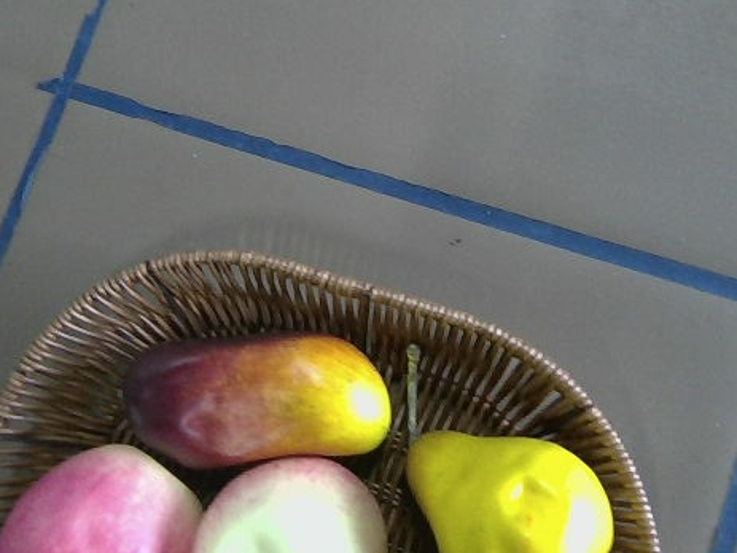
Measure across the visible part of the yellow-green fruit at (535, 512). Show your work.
True size ≈ 7.3 cm
Edge pixels: (424, 512), (610, 512)
Apparent size = 610 − 424 = 186 px
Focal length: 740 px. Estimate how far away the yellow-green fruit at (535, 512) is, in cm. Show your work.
Distance from the camera = focal length × true size / apparent size = 740 × 7.3 / 186 = 29.0 cm
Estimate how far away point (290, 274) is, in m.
0.334
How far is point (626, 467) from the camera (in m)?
0.303
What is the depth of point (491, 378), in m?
0.335
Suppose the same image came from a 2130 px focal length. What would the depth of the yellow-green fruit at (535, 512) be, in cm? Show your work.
Distance from the camera = focal length × true size / apparent size = 2130 × 7.3 / 186 = 83.6 cm
